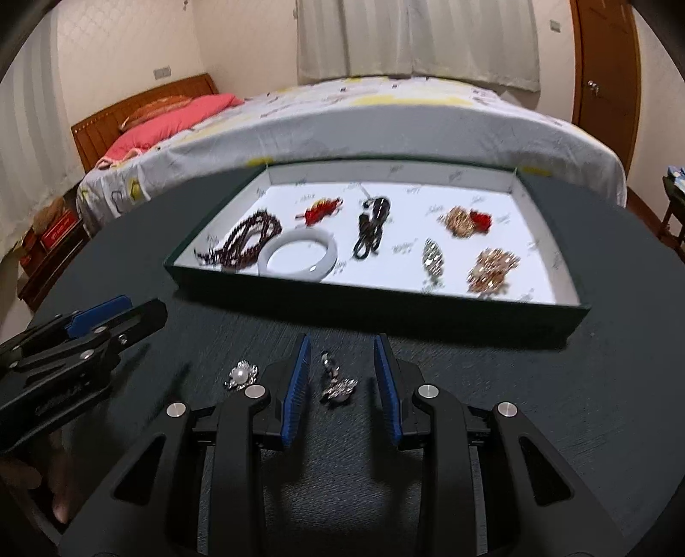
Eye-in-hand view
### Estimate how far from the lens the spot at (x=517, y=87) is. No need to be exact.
44 in

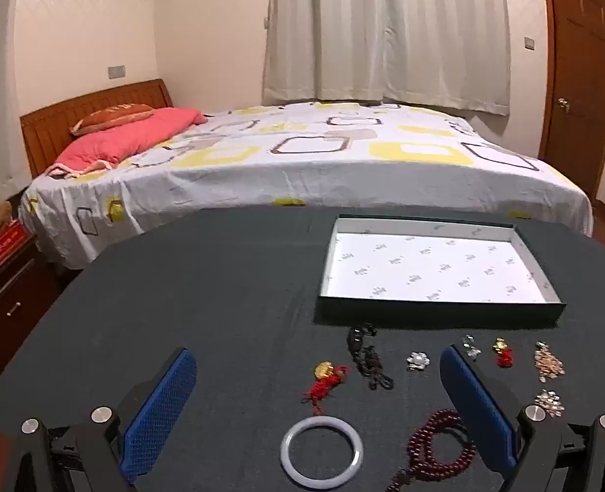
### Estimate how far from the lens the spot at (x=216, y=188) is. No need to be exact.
29 in

